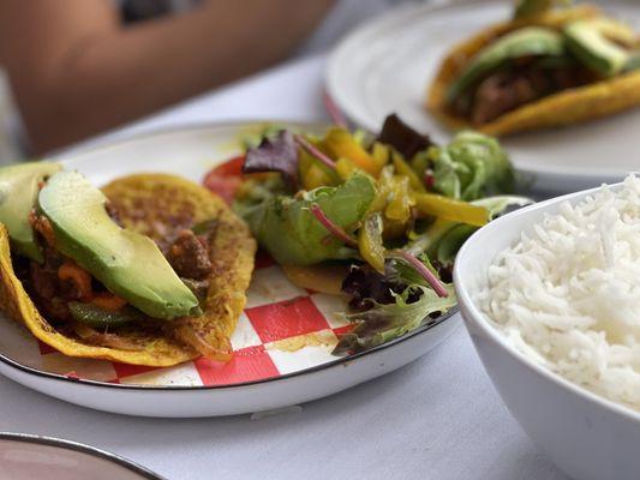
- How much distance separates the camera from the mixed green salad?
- Estimated at 25.5 inches.
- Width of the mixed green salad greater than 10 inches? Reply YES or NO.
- NO.
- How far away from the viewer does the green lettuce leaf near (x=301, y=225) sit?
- About 25.5 inches.
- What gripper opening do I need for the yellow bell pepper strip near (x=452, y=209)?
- 0.4 inches or so.
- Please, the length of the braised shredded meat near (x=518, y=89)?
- 3.5 inches, roughly.
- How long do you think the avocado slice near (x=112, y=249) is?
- It measures roughly 3.5 inches.
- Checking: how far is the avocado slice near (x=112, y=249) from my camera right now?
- I'd estimate 24.0 inches.
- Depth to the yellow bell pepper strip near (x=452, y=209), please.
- Estimated at 25.9 inches.
